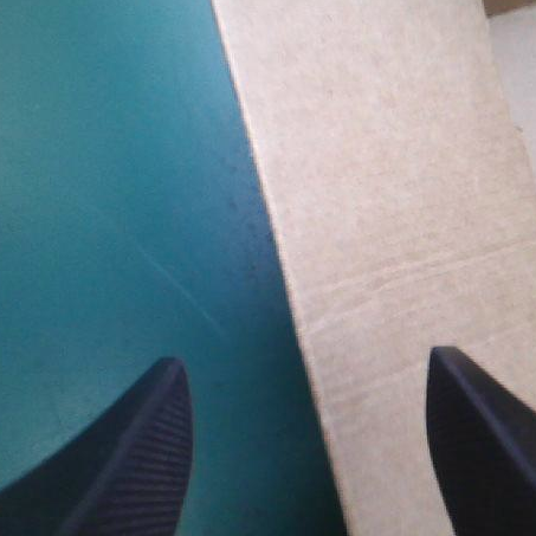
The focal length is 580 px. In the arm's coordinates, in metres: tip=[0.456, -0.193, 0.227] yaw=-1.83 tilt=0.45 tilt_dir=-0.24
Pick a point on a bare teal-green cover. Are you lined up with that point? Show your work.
Bare teal-green cover: at (70, 165)
Going straight down, the gripper lands at: (309, 338)
Error right in the image ≈ -0.109 m
Error up in the image ≈ 0.083 m
Image right, in the arm's axes = (cos(yaw), sin(yaw)) = (cos(-1.83), sin(-1.83)) = (-0.256, -0.967)
Image up, in the arm's axes = (-sin(yaw), cos(yaw)) = (0.967, -0.256)
Move = error right × image right + error up × image up = -0.109 × (-0.256, -0.967) + 0.083 × (0.967, -0.256) = (0.108, 0.084) m
New position = tip + move = (0.456, -0.193) + (0.108, 0.084) = (0.564, -0.109) m
Length of the move = √(0.108² + 0.084²) = 0.137 m
Lined up (within 0.02 m)? 0.137 ≥ 0.02, so no
